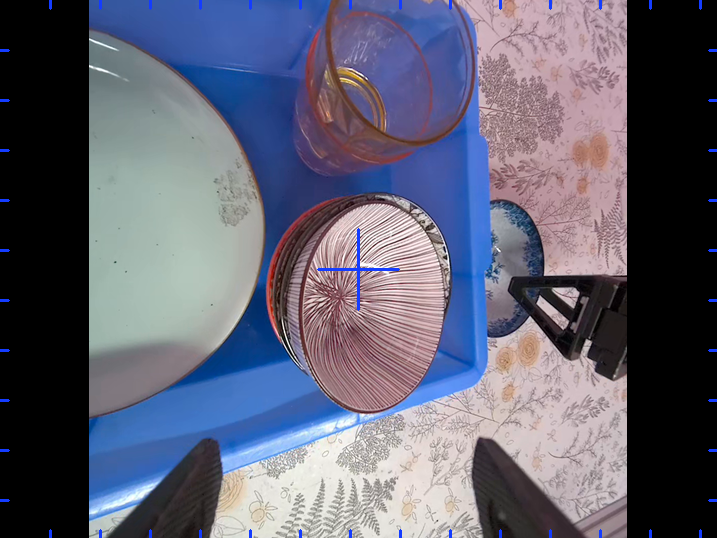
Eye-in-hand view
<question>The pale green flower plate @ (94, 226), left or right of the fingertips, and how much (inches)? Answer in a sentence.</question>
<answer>The lateral move that lines the hand up with the pale green flower plate @ (94, 226) is 5.8 in to the left.</answer>
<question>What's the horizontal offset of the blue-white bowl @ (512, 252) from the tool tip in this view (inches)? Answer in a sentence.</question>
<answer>The side offset from the fingertips to the blue-white bowl @ (512, 252) works out to 6.8 in to the right.</answer>
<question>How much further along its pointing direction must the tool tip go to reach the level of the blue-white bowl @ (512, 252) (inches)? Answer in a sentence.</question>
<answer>The gripper's remaining advance to be level with the blue-white bowl @ (512, 252) is 10.1 in.</answer>
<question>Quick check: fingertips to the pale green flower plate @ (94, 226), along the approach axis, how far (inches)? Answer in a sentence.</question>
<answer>Depth-wise, along the approach, the pale green flower plate @ (94, 226) lies in front of the fingers by 5.2 in.</answer>
